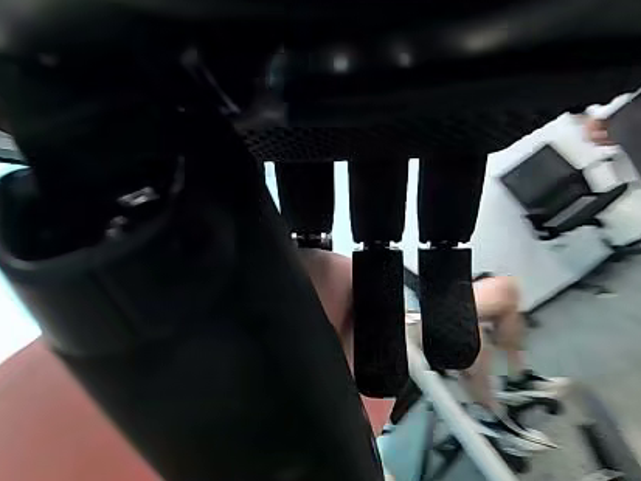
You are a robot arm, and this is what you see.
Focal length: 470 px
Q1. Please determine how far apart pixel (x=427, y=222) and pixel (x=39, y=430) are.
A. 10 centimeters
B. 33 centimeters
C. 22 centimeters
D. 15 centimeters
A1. A.

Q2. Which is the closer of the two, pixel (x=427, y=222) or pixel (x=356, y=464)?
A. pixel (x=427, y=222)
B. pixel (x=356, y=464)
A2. B.

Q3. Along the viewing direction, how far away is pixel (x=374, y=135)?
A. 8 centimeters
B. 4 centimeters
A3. A.

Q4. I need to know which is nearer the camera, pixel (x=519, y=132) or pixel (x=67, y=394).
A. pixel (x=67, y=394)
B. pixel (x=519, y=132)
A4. B.

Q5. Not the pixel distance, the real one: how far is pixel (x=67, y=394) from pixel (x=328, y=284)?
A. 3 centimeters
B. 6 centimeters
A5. B.

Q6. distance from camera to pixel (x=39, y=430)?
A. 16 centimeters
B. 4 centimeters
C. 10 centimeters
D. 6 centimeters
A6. C.

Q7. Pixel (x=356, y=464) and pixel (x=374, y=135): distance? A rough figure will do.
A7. 5 centimeters

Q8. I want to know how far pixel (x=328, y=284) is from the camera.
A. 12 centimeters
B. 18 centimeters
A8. A.

